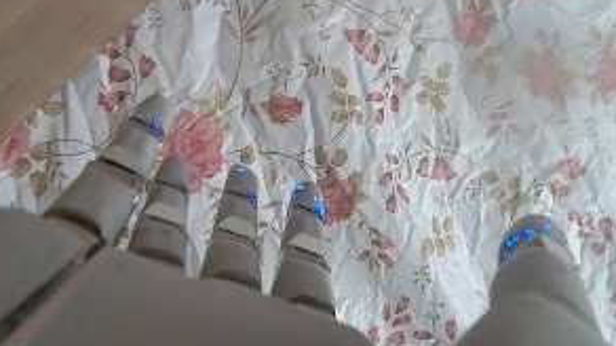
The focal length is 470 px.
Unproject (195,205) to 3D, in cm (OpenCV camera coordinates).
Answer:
(-12.7, 3.3, 52.2)

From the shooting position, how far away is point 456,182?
61.3cm

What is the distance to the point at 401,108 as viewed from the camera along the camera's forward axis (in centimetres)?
59.6

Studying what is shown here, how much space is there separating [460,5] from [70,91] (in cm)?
47.8

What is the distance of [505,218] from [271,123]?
0.323m

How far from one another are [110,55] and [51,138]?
0.337ft

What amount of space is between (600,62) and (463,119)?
20.5cm

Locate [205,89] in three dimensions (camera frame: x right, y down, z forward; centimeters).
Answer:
(-11.9, -8.9, 53.8)

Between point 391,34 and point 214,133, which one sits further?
point 391,34

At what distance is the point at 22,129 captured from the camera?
477mm

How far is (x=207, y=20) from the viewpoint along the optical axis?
543mm

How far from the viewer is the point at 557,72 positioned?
0.626 meters

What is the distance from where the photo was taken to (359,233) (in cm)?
57.5

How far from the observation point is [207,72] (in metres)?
0.541

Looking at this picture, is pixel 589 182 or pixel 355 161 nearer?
pixel 355 161

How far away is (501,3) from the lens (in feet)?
2.015

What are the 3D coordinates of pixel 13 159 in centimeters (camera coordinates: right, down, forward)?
(-30.4, -1.3, 47.4)

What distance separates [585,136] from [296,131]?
0.383 m

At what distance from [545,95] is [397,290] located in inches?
11.83

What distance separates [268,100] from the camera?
0.558 meters
